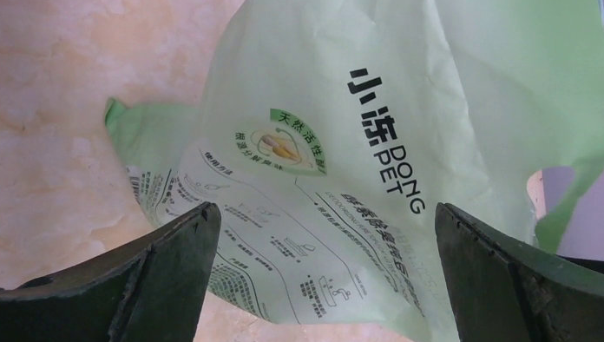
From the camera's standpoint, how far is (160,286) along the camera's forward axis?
0.100m

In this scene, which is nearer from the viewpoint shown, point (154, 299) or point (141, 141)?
point (154, 299)

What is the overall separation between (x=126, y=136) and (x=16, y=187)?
0.085 m

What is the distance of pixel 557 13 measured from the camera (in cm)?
12.4

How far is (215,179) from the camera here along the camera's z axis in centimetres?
23.6

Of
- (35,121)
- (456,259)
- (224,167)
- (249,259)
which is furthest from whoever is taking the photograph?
(35,121)

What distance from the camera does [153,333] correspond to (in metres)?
0.097

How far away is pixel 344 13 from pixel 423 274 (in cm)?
12.3

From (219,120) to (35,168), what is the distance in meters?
0.198

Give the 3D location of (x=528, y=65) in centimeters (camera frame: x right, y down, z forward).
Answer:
(8.2, -3.8, 13.0)

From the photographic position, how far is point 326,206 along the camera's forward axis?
0.664ft

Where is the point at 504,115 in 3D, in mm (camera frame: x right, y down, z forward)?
(77, -21, 137)

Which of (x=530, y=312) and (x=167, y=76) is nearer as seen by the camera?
(x=530, y=312)

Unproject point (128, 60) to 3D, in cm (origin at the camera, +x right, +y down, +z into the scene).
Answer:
(-15.5, -9.9, 34.1)

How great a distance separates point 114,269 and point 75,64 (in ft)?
0.978

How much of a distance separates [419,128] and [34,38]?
1.033 ft

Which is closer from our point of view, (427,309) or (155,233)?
(155,233)

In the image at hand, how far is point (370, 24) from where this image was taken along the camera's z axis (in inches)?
5.70

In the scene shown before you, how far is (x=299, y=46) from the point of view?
0.154 m

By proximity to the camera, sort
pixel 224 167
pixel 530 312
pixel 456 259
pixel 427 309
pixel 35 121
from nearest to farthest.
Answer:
1. pixel 530 312
2. pixel 456 259
3. pixel 427 309
4. pixel 224 167
5. pixel 35 121

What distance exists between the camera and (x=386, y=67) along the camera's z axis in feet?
0.485

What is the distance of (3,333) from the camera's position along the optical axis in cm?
5.4

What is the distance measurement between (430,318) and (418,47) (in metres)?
0.127
